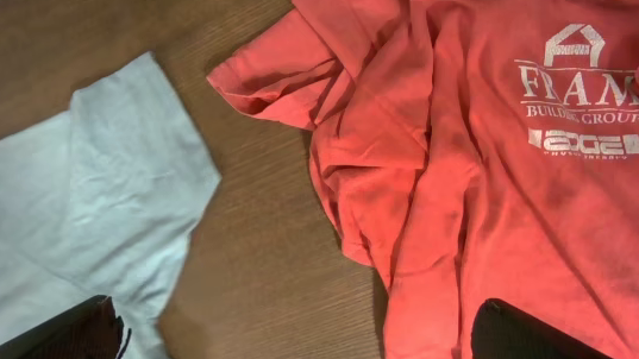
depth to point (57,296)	321 millimeters
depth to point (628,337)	286 millimeters
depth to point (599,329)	290 millimeters
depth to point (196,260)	316 millimeters
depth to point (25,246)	321 millimeters
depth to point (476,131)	278 millimeters
